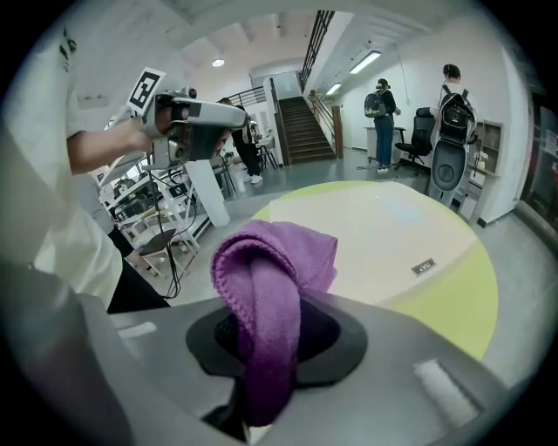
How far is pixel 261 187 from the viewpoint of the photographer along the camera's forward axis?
207.2 centimetres

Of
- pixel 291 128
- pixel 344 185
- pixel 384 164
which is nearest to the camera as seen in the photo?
pixel 344 185

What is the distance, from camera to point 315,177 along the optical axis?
2.036 metres

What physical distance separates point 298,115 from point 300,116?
10.5 centimetres

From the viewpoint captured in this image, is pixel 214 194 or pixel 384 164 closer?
pixel 214 194

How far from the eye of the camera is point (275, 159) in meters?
3.349

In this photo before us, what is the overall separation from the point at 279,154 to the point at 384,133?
7.546ft

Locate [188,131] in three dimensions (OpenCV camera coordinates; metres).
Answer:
(-0.138, -0.140, 0.153)

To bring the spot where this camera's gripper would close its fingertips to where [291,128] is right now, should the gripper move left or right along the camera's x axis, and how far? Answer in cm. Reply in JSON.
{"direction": "right", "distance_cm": 41.2}

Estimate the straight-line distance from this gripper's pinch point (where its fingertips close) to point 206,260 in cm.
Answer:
150.7

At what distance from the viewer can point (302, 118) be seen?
381.3 centimetres

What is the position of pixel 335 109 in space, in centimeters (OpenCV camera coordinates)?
(129.3, -262.6, 232.6)

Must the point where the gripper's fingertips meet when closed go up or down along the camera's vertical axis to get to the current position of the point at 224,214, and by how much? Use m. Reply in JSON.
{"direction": "up", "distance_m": 0.175}

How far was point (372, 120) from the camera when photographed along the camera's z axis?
102.86 inches

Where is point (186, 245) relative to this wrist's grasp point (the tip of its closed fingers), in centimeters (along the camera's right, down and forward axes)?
(-109.9, 21.3, 125.5)

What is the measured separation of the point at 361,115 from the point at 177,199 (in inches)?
202.43

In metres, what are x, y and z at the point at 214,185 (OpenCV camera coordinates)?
(-0.897, -0.523, 1.665)

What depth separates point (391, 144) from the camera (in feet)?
5.912

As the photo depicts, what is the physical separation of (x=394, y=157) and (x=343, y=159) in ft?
3.826

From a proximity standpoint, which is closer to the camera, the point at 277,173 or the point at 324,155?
the point at 277,173

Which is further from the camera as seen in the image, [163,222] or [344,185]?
[163,222]

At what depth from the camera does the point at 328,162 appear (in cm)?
278.8

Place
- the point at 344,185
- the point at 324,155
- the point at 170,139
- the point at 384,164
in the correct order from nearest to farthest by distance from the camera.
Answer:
1. the point at 170,139
2. the point at 344,185
3. the point at 384,164
4. the point at 324,155

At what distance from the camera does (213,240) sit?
1.606m

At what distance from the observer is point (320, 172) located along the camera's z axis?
224.0 centimetres

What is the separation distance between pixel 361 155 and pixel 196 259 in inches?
169.62

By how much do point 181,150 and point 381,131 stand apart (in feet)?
9.713
